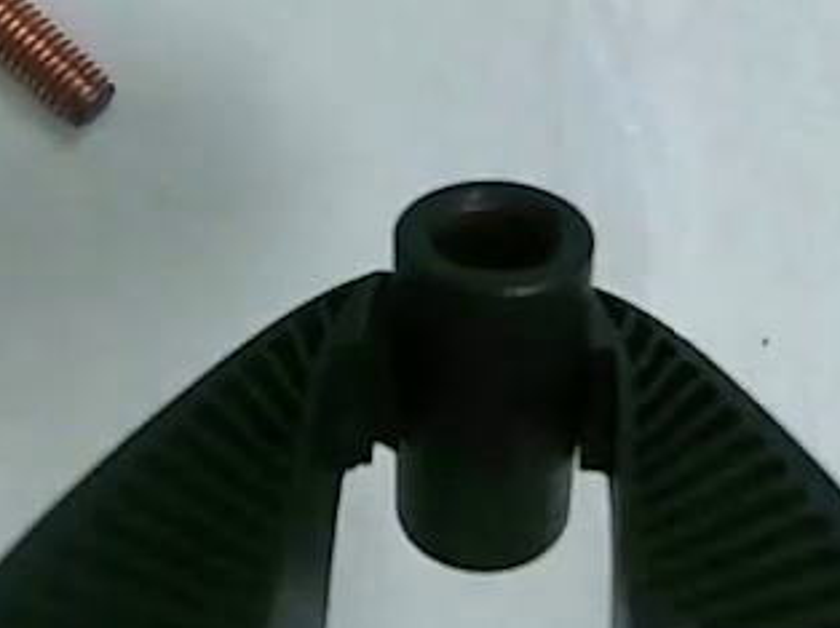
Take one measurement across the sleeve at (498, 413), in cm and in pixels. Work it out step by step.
Physical size ≈ 4.1 cm
Edge pixels: (498, 183), (498, 570)
Size in the image = 570 - 183 = 387 px
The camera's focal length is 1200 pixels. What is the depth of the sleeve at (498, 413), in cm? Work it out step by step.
Depth = focal length · physical size / size in the image = 1200 · 4.1 / 387 = 12.7 cm
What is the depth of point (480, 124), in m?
0.189
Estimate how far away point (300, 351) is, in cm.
11.8
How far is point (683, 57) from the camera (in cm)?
19.3
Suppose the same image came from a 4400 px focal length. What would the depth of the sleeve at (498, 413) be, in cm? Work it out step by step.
Depth = focal length · physical size / size in the image = 4400 · 4.1 / 387 = 46.6 cm
